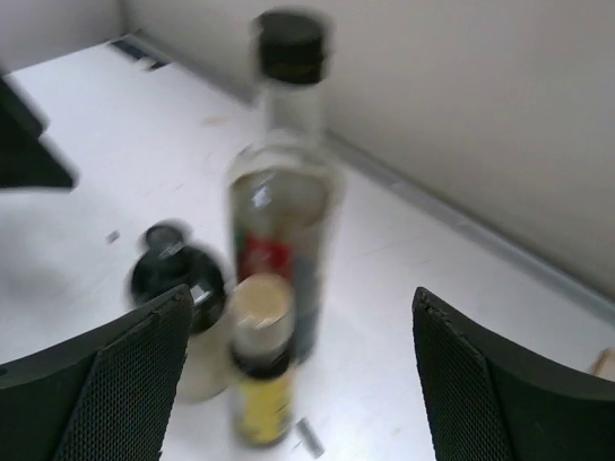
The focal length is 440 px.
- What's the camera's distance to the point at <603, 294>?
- I'd say 17.6 inches.
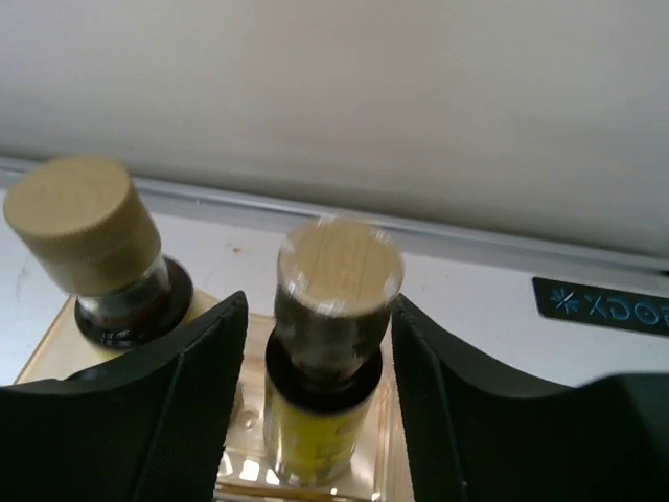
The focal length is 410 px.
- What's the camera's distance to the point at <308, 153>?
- I'd say 12.6 inches.
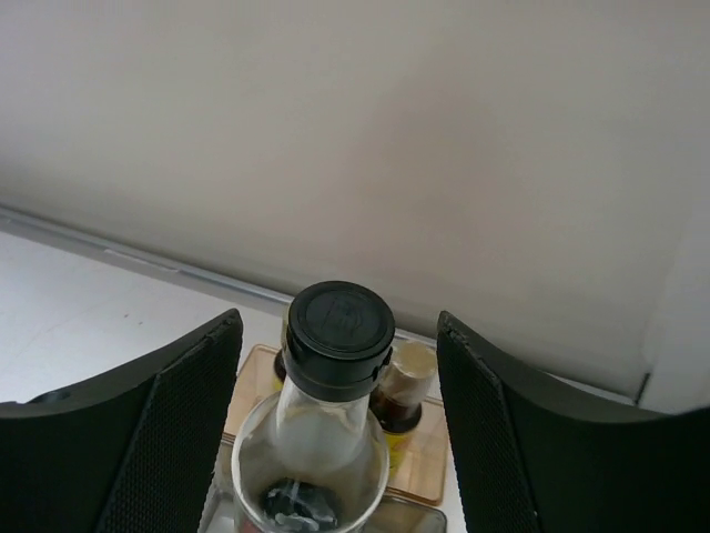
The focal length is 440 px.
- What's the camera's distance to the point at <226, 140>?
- I'd say 16.6 inches.
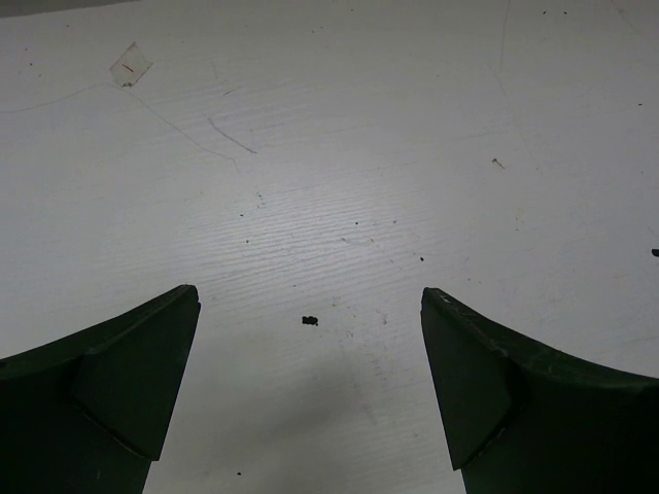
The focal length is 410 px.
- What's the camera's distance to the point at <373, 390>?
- I'd say 10.1 inches.
